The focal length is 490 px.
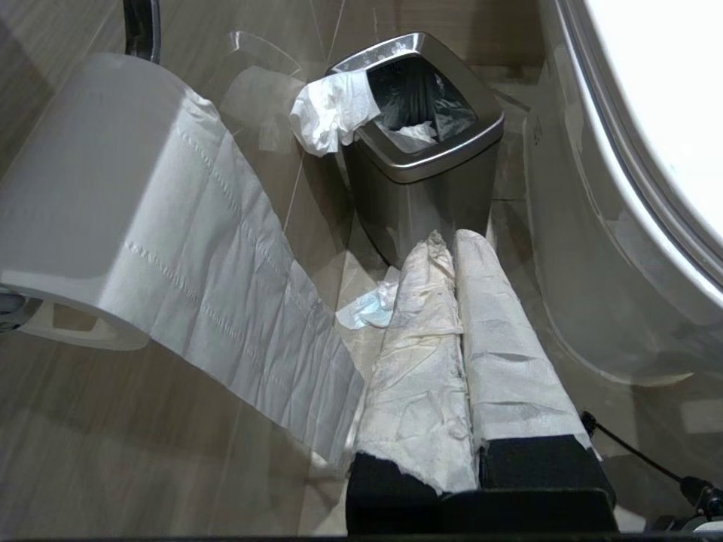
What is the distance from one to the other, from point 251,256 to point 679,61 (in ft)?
1.216

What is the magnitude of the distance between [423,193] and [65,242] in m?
0.486

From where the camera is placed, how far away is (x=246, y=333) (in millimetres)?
246

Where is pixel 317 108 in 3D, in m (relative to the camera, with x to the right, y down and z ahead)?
(-0.050, -0.193, 0.587)

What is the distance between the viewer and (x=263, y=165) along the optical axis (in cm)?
50.6

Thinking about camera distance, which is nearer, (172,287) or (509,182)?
(172,287)

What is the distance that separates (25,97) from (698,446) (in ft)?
2.597

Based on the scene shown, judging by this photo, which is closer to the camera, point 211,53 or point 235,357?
point 235,357

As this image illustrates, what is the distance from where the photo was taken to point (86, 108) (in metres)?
0.181

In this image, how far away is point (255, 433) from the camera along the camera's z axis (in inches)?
20.53

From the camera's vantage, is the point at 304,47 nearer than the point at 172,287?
No

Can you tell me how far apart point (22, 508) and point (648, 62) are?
500mm

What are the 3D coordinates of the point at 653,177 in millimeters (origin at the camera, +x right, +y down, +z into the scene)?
(215, -69, 343)

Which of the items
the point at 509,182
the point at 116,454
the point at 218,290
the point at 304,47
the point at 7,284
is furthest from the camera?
the point at 509,182

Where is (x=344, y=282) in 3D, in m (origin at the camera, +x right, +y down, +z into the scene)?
(-0.027, 0.020, 0.847)

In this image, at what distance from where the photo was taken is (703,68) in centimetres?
36.6

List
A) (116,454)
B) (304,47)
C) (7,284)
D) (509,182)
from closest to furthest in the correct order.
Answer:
(7,284)
(116,454)
(304,47)
(509,182)

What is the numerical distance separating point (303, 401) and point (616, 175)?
0.970 ft

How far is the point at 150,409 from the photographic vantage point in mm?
341

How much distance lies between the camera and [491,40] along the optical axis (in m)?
0.978

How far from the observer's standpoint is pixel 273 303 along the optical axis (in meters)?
0.277

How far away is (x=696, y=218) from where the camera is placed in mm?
314

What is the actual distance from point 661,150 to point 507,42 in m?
0.746
